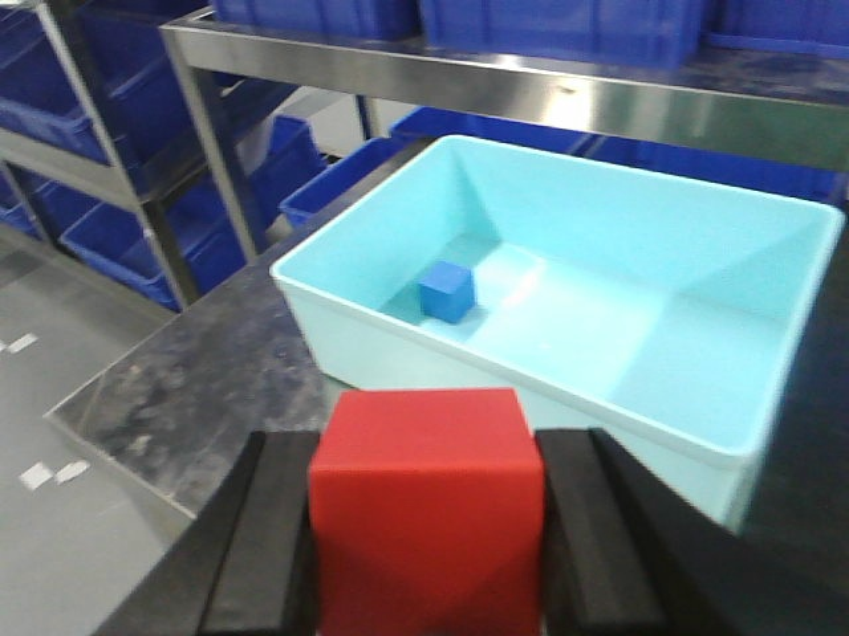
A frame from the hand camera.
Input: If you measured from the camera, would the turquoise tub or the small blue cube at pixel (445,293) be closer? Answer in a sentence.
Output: Weighing the turquoise tub against the small blue cube at pixel (445,293) for camera distance, the nearer is the turquoise tub.
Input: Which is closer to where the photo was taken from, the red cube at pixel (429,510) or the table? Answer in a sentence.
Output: In the depth comparison of the red cube at pixel (429,510) and the table, the closer one is the red cube.
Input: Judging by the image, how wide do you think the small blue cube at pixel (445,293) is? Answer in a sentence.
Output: The span of the small blue cube at pixel (445,293) from edge to edge is 4.5 centimetres.
